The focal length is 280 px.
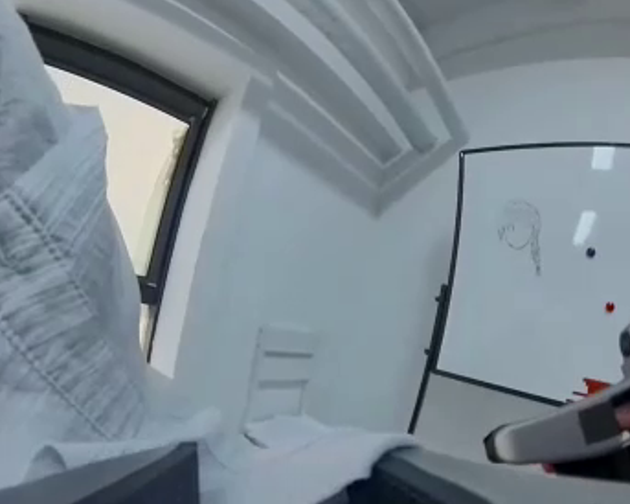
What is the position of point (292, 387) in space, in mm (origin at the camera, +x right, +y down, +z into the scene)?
(-95, 634, 1199)

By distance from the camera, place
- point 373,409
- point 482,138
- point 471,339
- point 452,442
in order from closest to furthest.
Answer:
1. point 471,339
2. point 452,442
3. point 373,409
4. point 482,138

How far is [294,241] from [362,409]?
0.960 meters

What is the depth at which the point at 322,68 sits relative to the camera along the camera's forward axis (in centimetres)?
124.9

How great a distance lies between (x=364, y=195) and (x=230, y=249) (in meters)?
0.952

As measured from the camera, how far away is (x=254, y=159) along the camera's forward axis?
42.79 inches

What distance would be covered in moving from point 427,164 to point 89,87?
1.699 metres

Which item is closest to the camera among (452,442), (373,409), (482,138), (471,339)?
(471,339)

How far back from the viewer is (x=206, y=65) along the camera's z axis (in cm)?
98.9

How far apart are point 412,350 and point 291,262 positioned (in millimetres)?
752

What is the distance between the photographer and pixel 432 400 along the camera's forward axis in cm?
113.9

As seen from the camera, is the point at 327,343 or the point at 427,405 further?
the point at 327,343

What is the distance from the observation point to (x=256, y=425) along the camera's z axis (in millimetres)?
981

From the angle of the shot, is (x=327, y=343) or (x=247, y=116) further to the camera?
(x=327, y=343)

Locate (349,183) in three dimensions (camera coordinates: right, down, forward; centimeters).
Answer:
(19.3, -38.1, 155.9)

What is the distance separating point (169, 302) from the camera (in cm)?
92.5

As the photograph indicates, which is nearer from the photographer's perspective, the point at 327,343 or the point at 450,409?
the point at 450,409

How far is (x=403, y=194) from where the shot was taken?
1.667 m

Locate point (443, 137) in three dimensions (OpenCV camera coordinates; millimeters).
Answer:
(761, -695, 1602)

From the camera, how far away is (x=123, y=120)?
953 mm

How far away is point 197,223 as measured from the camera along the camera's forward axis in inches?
36.66

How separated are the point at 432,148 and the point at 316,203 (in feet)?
2.756

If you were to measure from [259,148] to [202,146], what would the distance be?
268mm
